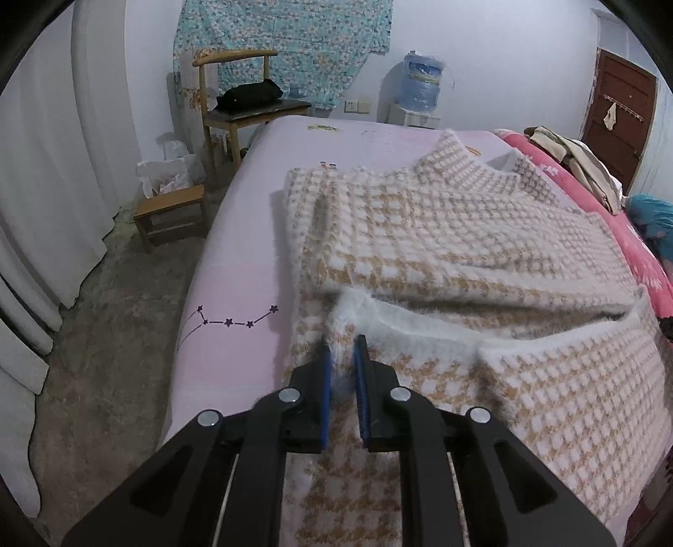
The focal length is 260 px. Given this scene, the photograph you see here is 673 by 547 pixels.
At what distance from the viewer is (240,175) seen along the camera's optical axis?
289mm

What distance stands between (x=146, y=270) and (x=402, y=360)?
0.978 meters

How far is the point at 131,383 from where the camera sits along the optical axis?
50.4cm

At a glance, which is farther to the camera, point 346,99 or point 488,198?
point 346,99

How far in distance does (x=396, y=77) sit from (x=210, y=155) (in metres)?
1.210

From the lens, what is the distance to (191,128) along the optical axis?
3.720 feet

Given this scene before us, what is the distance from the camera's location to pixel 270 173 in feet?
0.906

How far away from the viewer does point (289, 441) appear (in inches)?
2.46

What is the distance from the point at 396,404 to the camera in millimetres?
70

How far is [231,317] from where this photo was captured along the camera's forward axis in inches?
5.80

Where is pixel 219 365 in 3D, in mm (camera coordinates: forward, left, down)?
(128, 65, 45)

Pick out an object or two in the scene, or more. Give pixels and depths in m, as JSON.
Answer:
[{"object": "pink bed", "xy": [248, 261], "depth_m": 0.179}, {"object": "houndstooth sweater", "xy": [442, 236], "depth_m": 0.171}]

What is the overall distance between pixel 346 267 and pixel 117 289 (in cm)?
99.1

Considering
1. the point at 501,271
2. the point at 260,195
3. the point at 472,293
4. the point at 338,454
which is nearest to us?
the point at 338,454

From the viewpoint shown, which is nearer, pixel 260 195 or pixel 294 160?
pixel 260 195

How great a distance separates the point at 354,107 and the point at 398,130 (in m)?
1.228

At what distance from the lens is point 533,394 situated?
0.324ft

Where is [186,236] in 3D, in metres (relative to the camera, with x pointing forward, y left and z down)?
(0.869, 0.578, -0.183)
